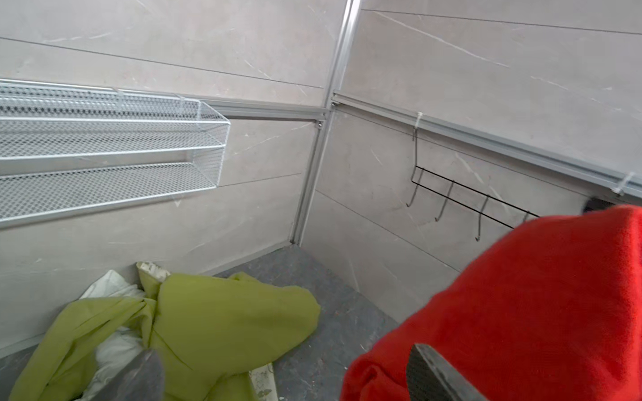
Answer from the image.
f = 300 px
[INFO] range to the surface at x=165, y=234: 26 inches.
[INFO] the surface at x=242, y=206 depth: 32 inches.
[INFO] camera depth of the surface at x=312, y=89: 33 inches.
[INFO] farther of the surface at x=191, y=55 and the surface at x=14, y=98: The surface at x=191, y=55.
